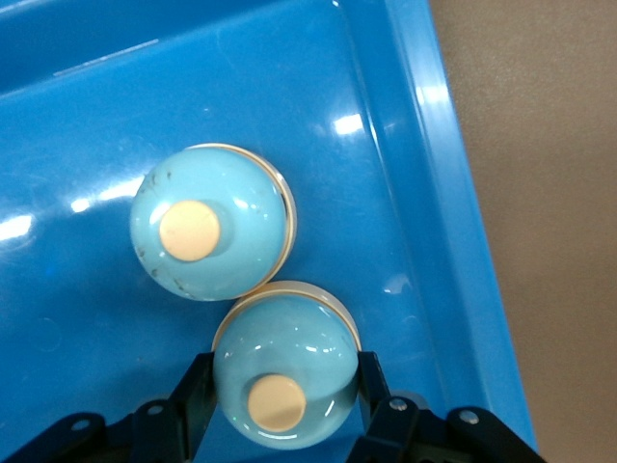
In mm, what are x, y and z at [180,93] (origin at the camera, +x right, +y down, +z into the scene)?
(-55, -60, 158)

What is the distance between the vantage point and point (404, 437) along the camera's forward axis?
3.80 inches

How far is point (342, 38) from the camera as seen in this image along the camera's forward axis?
0.151 meters

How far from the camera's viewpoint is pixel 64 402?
178 mm

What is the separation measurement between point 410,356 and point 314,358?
0.059 m

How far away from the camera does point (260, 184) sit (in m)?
0.126

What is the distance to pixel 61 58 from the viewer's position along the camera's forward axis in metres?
0.151

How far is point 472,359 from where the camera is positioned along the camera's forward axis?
13.5cm

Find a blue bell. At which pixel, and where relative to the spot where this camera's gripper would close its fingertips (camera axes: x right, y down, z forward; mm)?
(281, 371), offset (1, -13, -39)

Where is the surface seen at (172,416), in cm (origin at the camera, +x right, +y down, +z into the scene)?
(-4.1, 5.4, 10.9)

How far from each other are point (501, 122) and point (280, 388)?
0.138 m

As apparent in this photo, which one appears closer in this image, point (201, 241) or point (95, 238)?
point (201, 241)

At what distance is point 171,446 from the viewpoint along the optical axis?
0.089 metres

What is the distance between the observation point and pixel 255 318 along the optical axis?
13.5 centimetres

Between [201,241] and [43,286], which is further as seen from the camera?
[43,286]

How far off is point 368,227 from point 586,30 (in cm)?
12.0

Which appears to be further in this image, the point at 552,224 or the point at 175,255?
the point at 552,224
